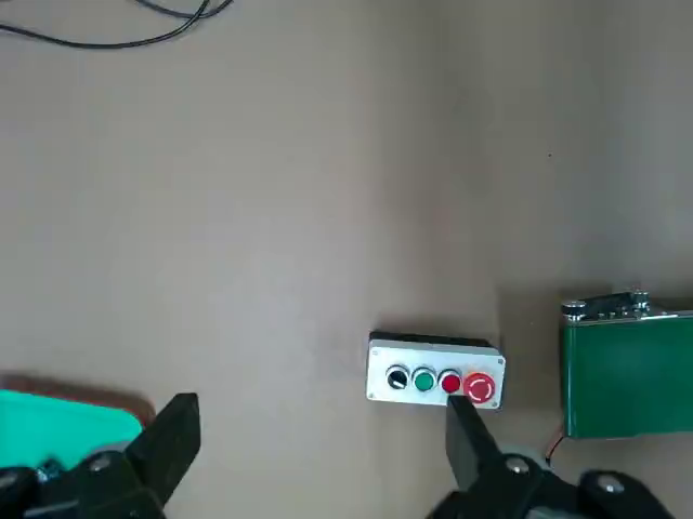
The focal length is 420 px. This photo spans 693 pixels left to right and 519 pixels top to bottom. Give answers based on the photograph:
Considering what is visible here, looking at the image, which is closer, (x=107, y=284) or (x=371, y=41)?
(x=371, y=41)

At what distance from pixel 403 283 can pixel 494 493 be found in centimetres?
49.8

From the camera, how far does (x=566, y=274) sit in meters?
0.574

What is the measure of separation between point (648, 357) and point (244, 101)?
61.3 centimetres

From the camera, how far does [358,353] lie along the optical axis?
1.949ft

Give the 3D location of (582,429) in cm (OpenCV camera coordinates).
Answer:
(30.1, 21.2, 53.6)

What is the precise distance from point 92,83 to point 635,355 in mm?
785

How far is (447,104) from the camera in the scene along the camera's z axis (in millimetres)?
547

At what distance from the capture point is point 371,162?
1.834ft

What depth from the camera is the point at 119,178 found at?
1.862ft

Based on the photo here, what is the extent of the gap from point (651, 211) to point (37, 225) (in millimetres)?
840

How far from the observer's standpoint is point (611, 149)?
21.71 inches

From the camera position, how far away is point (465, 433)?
0.374ft

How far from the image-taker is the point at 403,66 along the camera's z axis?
542 millimetres

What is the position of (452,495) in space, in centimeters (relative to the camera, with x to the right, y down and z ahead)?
(2.0, 4.4, 8.0)

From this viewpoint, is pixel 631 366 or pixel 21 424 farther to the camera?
pixel 21 424

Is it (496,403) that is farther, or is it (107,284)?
(107,284)

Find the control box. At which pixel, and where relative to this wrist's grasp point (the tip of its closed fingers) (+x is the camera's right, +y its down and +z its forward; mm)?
(436, 375), offset (119, 87, 367)
